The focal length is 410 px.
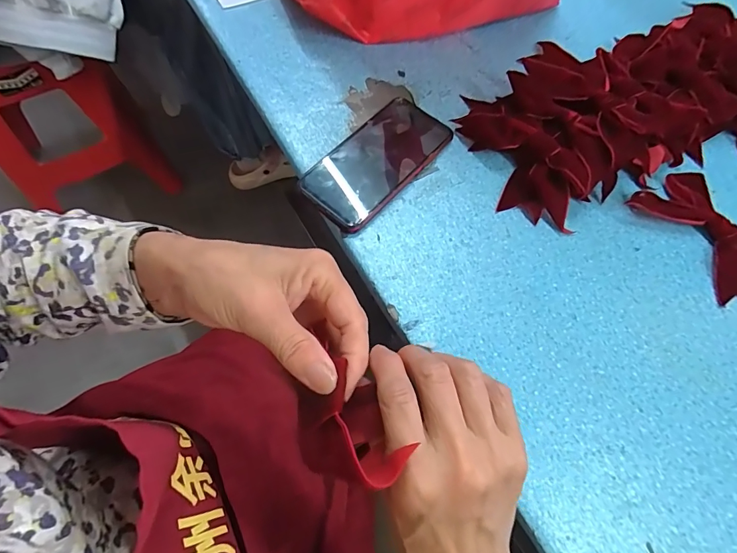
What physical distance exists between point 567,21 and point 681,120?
0.646 ft

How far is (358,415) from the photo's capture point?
0.749ft

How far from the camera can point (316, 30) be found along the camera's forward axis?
0.461 meters

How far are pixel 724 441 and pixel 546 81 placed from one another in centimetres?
34.1

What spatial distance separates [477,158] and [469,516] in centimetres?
31.9

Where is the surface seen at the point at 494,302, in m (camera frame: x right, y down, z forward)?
(0.106, 0.021, 0.347)

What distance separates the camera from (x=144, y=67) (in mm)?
1057

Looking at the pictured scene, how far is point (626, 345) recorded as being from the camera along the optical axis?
340mm

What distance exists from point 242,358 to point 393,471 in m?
0.343

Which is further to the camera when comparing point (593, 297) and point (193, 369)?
point (193, 369)

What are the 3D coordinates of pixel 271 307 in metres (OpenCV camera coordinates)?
(-0.050, 0.016, 0.206)

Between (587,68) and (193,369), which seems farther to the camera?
(193,369)

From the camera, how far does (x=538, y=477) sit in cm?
29.5

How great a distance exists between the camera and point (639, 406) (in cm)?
32.0

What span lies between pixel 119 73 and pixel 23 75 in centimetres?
33.6

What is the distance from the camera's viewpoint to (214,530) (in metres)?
0.272

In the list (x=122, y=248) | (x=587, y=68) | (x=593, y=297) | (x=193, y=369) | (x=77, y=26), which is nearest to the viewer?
(x=122, y=248)

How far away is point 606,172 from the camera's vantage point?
0.371 m

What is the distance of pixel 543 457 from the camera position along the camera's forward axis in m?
0.301

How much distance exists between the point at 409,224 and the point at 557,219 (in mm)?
138

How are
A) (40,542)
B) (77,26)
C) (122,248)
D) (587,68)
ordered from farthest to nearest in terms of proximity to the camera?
(77,26)
(587,68)
(122,248)
(40,542)

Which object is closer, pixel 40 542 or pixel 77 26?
pixel 40 542

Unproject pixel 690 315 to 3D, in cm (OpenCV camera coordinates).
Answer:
(27.3, 3.3, 35.2)
